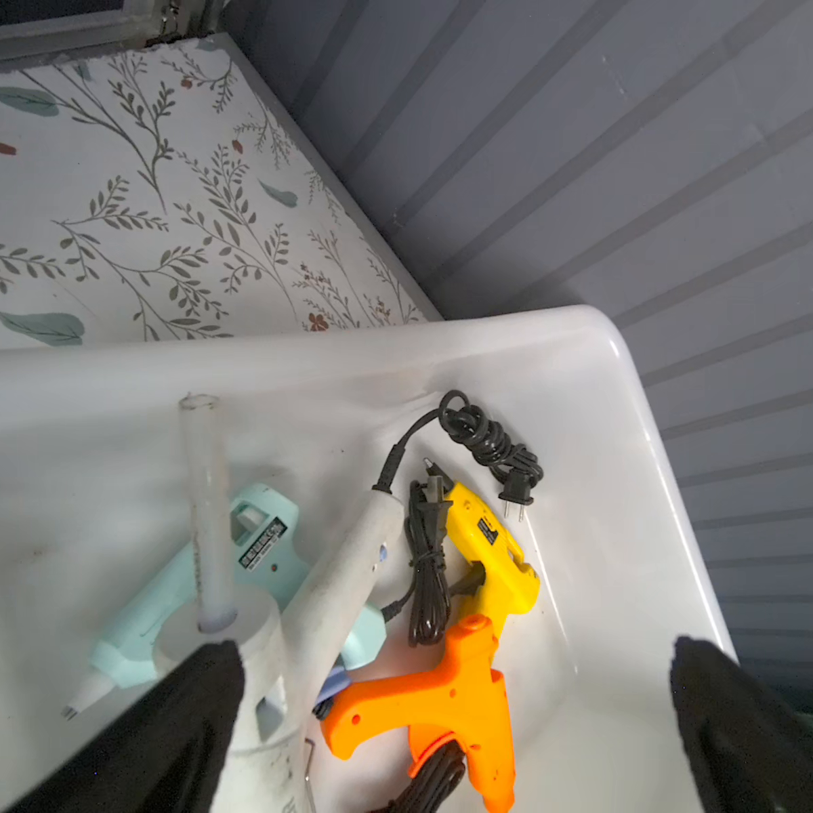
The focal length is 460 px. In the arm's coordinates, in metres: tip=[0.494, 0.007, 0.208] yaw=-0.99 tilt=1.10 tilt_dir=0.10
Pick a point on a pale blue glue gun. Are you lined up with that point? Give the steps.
Pale blue glue gun: at (263, 512)
Where the gripper would land if it went straight down: (272, 654)
Gap right in the image ~ 0.014 m
Gap up in the image ~ 0.060 m
Image right, in the arm's axes = (cos(yaw), sin(yaw)) = (cos(-0.99), sin(-0.99)) = (0.549, -0.836)
Image up, in the arm's axes = (-sin(yaw), cos(yaw)) = (0.836, 0.549)
Move = gap right * image right + gap up * image up = 0.014 * (0.549, -0.836) + 0.060 * (0.836, 0.549) = (0.058, 0.021) m
Goal = tip + move = (0.494, 0.007) + (0.058, 0.021) = (0.552, 0.028) m
Length of the move = sqrt(0.058**2 + 0.021**2) = 0.062 m
Lined up (within 0.02 m)? 0.062 >= 0.02, so no
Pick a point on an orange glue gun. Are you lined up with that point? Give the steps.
Orange glue gun: at (452, 704)
Where the gripper would land if it went straight down: (272, 654)
Gap right in the image ~ 0.134 m
Gap up in the image ~ -0.028 m
Image right, in the arm's axes = (cos(yaw), sin(yaw)) = (cos(-0.99), sin(-0.99)) = (0.549, -0.836)
Image up, in the arm's axes = (-sin(yaw), cos(yaw)) = (0.836, 0.549)
Move = gap right * image right + gap up * image up = 0.134 * (0.549, -0.836) + (-0.028) * (0.836, 0.549) = (0.050, -0.127) m
Goal = tip + move = (0.494, 0.007) + (0.050, -0.127) = (0.544, -0.120) m
Length of the move = sqrt(0.050**2 + (-0.127)**2) = 0.136 m
Lined up (within 0.02 m)? 0.136 >= 0.02, so no
